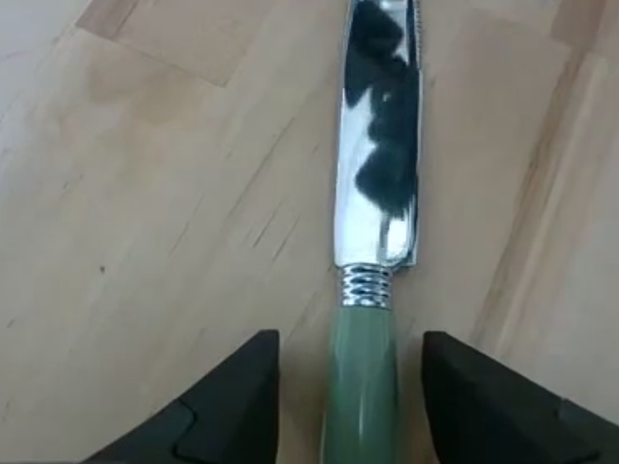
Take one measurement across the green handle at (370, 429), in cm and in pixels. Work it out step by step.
True span ≈ 1.3 cm
Edge pixels: (323, 429), (396, 429)
Span in the image = 396 - 323 = 73 px
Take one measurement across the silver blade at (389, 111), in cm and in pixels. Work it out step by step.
True span ≈ 1.7 cm
Edge pixels: (342, 110), (420, 112)
Span in the image = √((420 - 342)² + (112 - 110)²) = 78 px
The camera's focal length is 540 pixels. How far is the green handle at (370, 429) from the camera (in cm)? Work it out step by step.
Distance = focal length · true span / span in the image = 540 · 1.3 / 73 = 9.6 cm
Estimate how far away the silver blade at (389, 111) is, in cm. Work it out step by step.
Distance = focal length · true span / span in the image = 540 · 1.7 / 78 = 11.8 cm
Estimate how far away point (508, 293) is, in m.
0.115
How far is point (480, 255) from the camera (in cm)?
11.7
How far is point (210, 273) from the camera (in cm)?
11.7
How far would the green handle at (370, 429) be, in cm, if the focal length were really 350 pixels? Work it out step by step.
Distance = focal length · true span / span in the image = 350 · 1.3 / 73 = 6.2 cm
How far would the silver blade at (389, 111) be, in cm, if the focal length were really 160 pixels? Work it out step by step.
Distance = focal length · true span / span in the image = 160 · 1.7 / 78 = 3.5 cm
